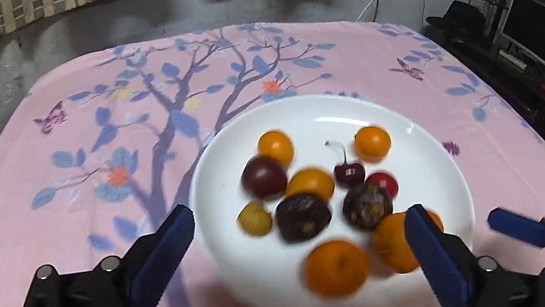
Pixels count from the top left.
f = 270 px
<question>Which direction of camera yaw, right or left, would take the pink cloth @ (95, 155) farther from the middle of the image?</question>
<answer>right</answer>
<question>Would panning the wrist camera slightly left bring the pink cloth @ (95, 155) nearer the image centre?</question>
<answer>yes</answer>
